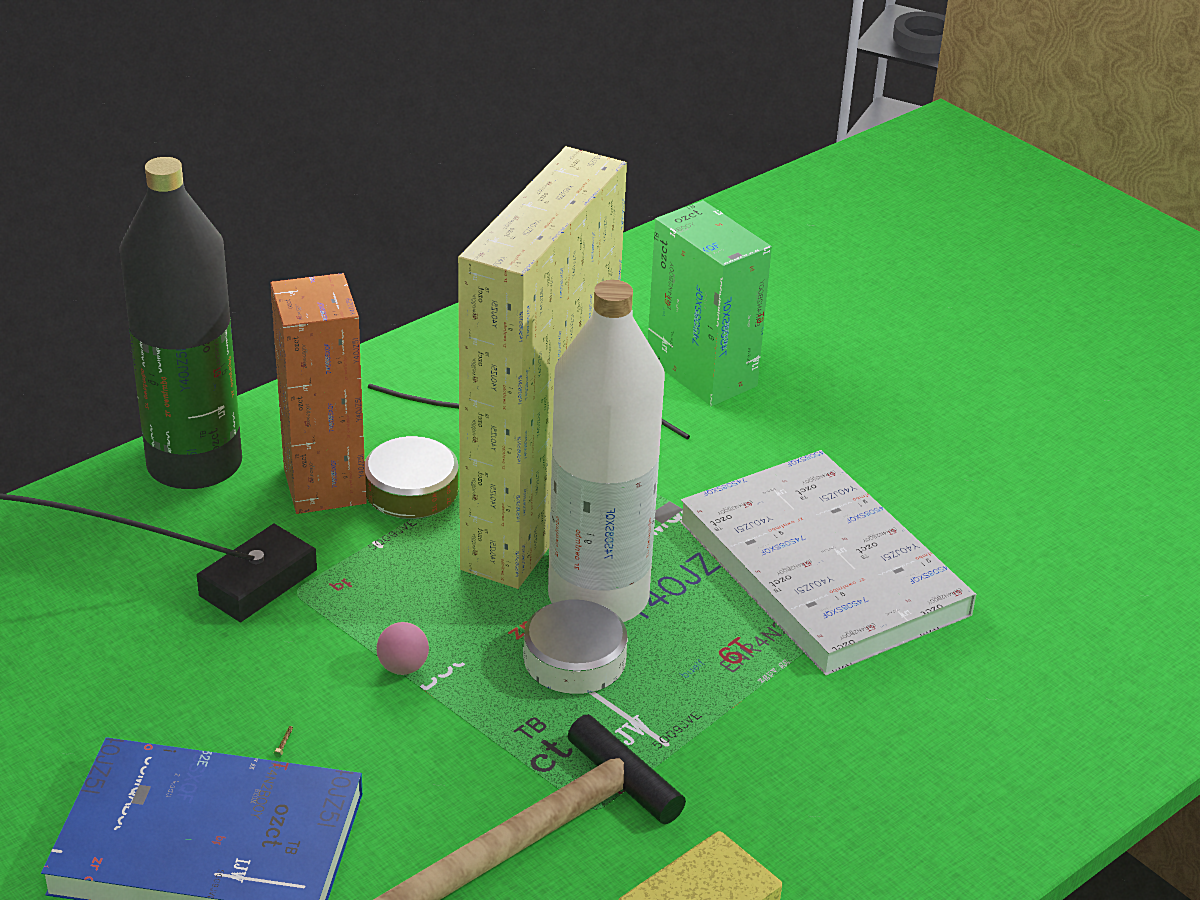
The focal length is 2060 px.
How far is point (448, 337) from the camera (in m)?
2.079
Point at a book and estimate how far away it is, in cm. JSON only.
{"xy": [202, 827], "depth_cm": 152.1}
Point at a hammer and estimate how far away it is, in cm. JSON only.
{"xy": [551, 813], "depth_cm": 154.6}
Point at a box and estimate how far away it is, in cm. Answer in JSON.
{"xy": [708, 301], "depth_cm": 194.1}
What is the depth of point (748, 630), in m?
1.749
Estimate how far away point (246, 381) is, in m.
3.567
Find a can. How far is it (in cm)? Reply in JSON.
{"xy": [575, 646], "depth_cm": 167.4}
